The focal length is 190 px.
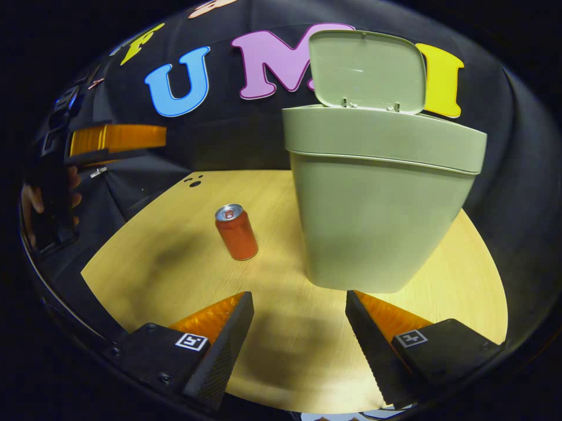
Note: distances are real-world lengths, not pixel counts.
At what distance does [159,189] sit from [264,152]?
0.643 metres

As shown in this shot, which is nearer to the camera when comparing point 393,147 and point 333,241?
point 393,147

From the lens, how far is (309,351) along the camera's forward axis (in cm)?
19.1

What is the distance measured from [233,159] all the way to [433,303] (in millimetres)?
803

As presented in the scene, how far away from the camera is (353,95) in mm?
240

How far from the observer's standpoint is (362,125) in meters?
0.116

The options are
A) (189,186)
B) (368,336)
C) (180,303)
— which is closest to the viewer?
(368,336)

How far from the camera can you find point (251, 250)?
0.360m

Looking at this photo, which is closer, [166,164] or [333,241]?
[333,241]

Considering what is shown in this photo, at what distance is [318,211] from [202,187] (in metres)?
0.641

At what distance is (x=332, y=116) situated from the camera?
0.394 ft

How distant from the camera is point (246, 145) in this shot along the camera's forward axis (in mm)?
642

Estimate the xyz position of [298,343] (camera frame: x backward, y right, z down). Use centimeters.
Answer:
(-20.6, 2.0, 21.7)

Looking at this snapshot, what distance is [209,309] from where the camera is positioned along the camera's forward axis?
10.7 cm

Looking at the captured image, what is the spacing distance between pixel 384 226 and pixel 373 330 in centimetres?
12.1

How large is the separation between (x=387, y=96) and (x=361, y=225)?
255mm

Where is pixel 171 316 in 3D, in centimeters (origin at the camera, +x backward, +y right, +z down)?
(-25.5, -21.4, 22.2)

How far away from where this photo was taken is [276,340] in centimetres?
21.5

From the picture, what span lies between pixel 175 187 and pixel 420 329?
0.930 m

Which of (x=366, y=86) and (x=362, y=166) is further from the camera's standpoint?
(x=366, y=86)

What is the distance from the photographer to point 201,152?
71.8 centimetres

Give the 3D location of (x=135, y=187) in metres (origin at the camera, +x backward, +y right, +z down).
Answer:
(-0.778, -0.785, -0.148)

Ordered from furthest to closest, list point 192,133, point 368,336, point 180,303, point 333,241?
point 192,133, point 180,303, point 333,241, point 368,336
